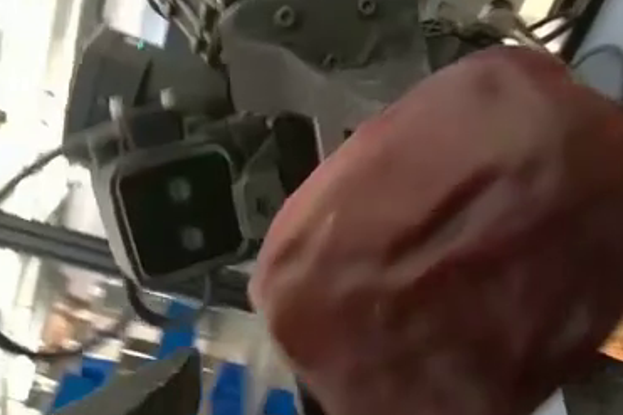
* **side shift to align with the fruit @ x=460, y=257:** Right: 0.01 metres
